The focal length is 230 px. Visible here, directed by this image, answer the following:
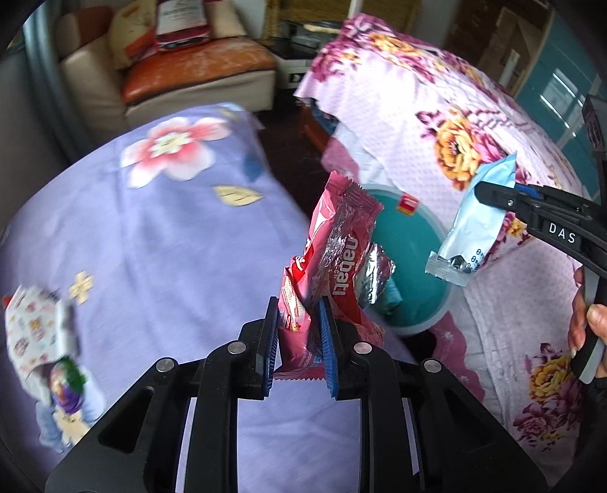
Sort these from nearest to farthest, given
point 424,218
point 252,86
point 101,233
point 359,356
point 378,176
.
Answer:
point 359,356 < point 101,233 < point 424,218 < point 378,176 < point 252,86

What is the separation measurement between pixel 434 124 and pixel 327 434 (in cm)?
46.2

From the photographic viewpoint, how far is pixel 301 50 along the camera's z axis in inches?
42.91

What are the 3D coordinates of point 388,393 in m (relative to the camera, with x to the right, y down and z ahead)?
(0.026, 0.041, 0.052)

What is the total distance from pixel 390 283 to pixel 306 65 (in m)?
1.24

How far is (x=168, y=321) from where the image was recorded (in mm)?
174

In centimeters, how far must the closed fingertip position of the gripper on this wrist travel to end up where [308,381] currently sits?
8.3

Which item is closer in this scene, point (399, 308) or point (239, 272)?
point (239, 272)

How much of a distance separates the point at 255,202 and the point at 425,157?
12.72 inches

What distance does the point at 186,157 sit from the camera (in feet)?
0.82

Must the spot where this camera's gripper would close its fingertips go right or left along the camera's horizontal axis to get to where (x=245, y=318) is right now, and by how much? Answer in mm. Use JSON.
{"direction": "left", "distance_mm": 43}

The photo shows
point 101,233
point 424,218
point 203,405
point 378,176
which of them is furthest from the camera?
point 378,176

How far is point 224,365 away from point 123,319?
0.574ft

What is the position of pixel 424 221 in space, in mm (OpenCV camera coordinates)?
(214, -43, 351)

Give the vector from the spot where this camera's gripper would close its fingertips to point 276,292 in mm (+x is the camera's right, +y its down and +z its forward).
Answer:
(-17, 4, 69)

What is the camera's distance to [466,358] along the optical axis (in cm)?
38.2

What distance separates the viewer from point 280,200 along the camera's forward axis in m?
0.24

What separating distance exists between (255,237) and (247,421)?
0.547ft

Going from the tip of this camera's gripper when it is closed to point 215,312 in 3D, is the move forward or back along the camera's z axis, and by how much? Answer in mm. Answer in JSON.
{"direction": "forward", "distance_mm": 54}

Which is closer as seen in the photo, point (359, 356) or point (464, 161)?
point (359, 356)

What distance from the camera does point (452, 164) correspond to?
31.7cm

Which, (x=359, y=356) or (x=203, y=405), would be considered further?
(x=359, y=356)

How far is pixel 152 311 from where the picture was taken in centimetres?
17.5

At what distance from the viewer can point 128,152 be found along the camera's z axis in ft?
0.83

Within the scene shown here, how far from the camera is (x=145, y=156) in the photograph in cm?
24.9

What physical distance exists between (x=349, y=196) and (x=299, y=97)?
24.40 inches

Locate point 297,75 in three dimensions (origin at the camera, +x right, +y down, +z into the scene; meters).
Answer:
(0.001, -0.957, 1.049)
